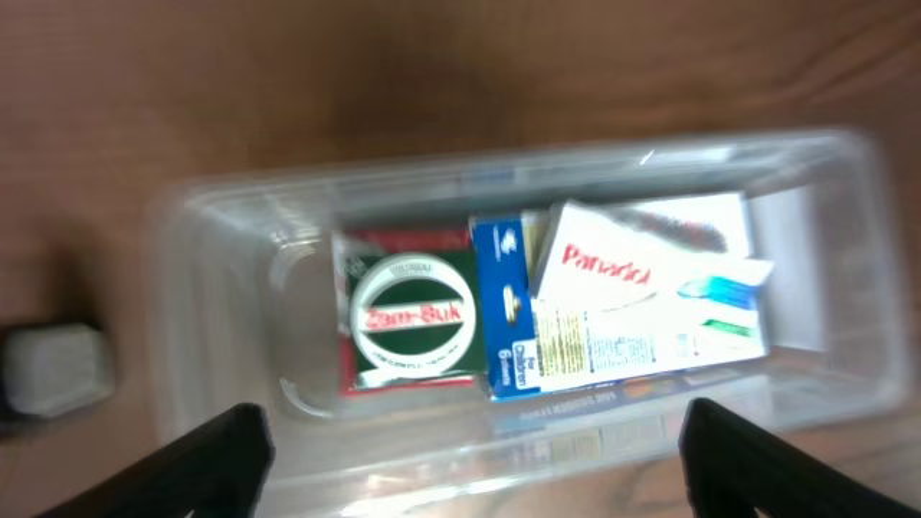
**What advance is still needed to bring the fingertips level with the container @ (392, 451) (millimeters)? No need to be exact.**
127 mm.

**What's the planar correction from the current tool axis to the container (millimeters)? No need to be exact.**
Left: 42 mm, down: 151 mm.

